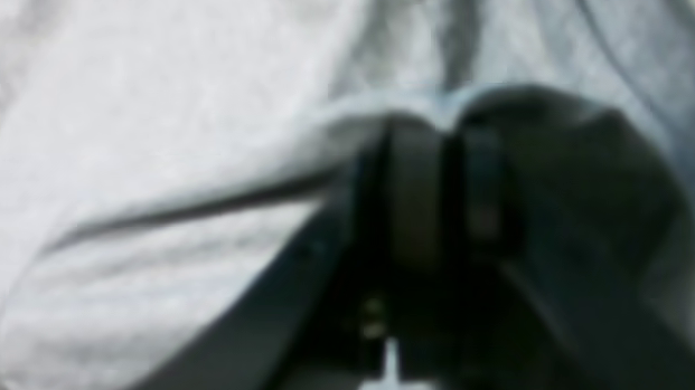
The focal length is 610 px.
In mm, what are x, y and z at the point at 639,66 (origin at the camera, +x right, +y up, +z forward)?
(80, 36, 160)

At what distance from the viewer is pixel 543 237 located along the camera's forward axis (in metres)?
0.086

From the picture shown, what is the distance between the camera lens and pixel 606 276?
0.253 ft

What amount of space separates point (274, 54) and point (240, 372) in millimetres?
172

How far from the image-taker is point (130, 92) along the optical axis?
0.259 metres

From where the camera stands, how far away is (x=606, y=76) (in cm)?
16.1

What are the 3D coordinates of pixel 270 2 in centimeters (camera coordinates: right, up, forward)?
(-2.7, 7.0, 22.9)

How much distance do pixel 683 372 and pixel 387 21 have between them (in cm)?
15.7

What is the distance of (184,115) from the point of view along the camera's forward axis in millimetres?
243

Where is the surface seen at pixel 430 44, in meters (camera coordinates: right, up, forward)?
(0.026, 0.047, 0.188)

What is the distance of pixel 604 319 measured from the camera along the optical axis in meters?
0.068

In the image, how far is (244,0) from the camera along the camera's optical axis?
23.6 centimetres

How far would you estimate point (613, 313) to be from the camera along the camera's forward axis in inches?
2.73

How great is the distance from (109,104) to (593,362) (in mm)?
242

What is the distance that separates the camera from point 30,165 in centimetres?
27.9

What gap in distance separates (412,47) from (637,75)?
0.224 ft

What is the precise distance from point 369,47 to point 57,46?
0.157 meters

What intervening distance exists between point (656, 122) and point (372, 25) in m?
0.093
